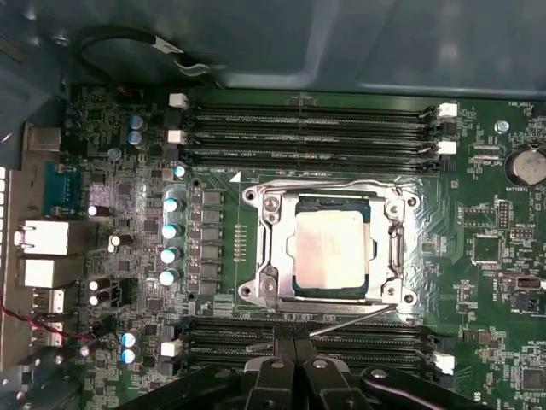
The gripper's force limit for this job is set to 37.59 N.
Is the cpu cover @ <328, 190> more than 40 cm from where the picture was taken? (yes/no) No.
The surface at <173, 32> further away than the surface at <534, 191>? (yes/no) No.
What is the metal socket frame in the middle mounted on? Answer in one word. Motherboard
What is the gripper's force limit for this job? The gripper's force limit is 37.59 N.
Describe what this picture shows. A black robot gripper reaches over a green computer motherboard with a processor in a metal socket and rows of black memory slots above and below it.
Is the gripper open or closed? The gripper looks closed, with its fingertips together.
